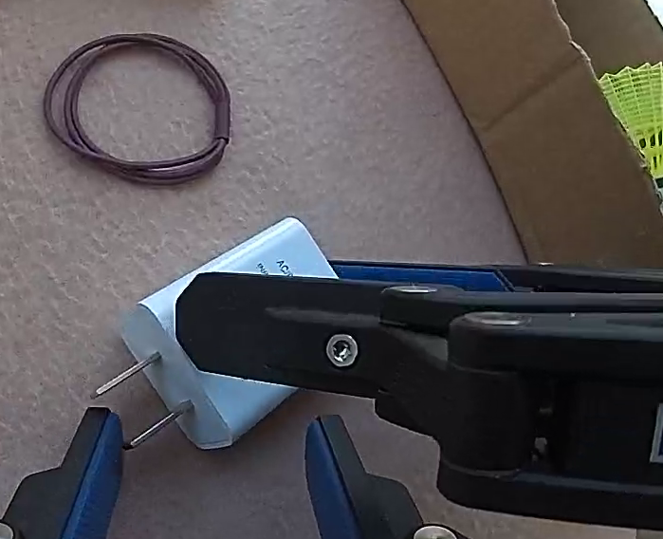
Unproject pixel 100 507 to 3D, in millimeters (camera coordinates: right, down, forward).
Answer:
(-39, 42, 89)

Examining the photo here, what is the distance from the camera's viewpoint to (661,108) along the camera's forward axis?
0.888ft

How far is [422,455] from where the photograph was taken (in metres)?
0.16

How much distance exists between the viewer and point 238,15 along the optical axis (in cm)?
18.1

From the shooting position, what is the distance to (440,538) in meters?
0.08

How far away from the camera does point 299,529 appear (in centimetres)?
13.6

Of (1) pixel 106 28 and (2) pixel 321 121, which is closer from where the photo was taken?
(1) pixel 106 28

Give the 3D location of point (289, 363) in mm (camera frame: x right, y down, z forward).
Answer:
(-6, 15, 92)

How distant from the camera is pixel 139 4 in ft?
0.52

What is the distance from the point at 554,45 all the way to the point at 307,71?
88mm

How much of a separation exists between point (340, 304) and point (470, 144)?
0.16m

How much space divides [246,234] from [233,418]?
2.26 inches

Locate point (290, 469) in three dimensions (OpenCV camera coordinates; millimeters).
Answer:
(-9, 50, 140)

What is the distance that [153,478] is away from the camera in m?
0.12

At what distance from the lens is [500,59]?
206mm

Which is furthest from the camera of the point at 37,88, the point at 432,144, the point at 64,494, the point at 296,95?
the point at 432,144

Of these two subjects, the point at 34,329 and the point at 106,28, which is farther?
the point at 106,28

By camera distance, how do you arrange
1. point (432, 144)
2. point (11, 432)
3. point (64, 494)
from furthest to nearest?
point (432, 144)
point (11, 432)
point (64, 494)

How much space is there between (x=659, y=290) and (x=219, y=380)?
0.09 m

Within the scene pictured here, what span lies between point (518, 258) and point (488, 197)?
0.03m

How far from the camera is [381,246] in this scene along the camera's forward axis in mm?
181

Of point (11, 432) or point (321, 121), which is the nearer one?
point (11, 432)
